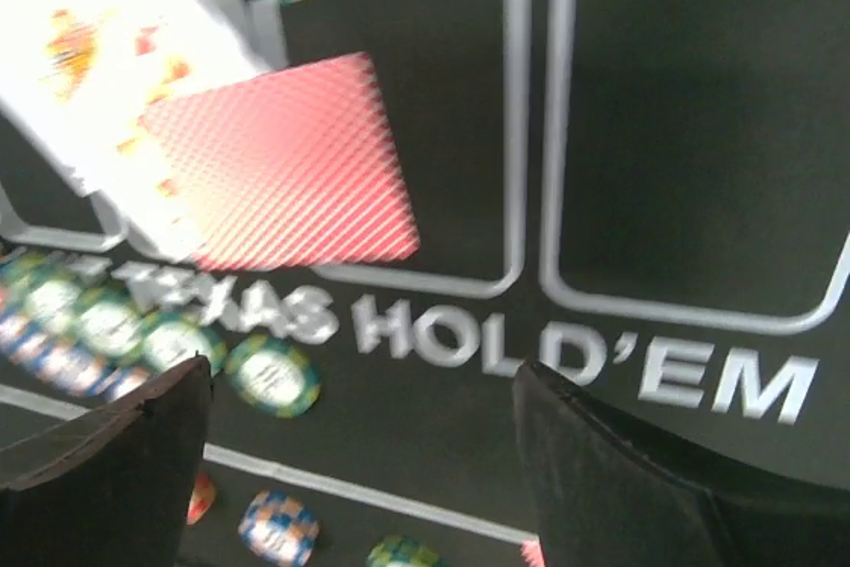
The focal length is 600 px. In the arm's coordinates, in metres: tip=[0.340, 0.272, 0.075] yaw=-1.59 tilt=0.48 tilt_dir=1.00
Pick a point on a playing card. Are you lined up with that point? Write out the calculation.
Playing card: at (282, 158)
Where the gripper would land: (430, 267)
Offset right in the picture ≈ -0.050 m
Offset up in the picture ≈ 0.029 m
Picture right, in the arm's axes = (cos(yaw), sin(yaw)) = (cos(-1.59), sin(-1.59)) = (-0.019, -1.000)
Picture up, in the arm's axes = (-sin(yaw), cos(yaw)) = (1.000, -0.019)
Move = offset right × picture right + offset up × picture up = -0.050 × (-0.019, -1.000) + 0.029 × (1.000, -0.019) = (0.030, 0.049) m
New position = tip + move = (0.340, 0.272) + (0.030, 0.049) = (0.370, 0.321) m
Length of the move = √(0.030² + 0.049²) = 0.057 m
Lined up (within 0.02 m)? 0.057 ≥ 0.02, so no
